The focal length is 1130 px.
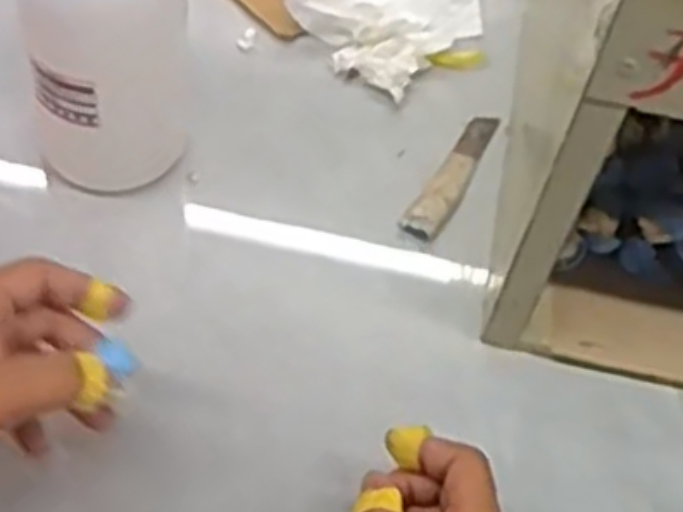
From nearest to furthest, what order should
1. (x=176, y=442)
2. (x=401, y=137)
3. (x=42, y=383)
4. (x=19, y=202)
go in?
(x=42, y=383)
(x=176, y=442)
(x=19, y=202)
(x=401, y=137)

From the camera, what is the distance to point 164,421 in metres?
0.616

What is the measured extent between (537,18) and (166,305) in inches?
14.02

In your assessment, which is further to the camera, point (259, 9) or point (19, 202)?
point (259, 9)

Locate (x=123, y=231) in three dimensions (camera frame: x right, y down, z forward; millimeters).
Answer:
(-130, -15, 671)

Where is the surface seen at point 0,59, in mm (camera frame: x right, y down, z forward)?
(-220, -127, 718)

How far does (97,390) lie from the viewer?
491 mm

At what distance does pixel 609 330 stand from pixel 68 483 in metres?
0.314

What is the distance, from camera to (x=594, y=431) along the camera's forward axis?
24.75 inches

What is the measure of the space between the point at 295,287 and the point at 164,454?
12.8 centimetres

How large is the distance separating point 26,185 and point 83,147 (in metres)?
0.041

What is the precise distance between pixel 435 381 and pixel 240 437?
11.2 cm

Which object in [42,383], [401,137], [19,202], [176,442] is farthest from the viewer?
[401,137]

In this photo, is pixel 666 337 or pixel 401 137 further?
pixel 401 137

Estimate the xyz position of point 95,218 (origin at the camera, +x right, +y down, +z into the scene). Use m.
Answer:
(-0.147, -0.023, 0.672)

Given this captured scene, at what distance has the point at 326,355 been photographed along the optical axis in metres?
0.645

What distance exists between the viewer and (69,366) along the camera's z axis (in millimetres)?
483

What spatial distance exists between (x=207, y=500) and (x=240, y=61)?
0.305 m

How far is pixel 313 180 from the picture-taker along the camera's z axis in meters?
0.709

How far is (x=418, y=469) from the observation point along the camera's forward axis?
1.801ft

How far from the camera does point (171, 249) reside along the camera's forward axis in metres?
0.672

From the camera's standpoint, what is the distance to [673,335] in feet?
2.176
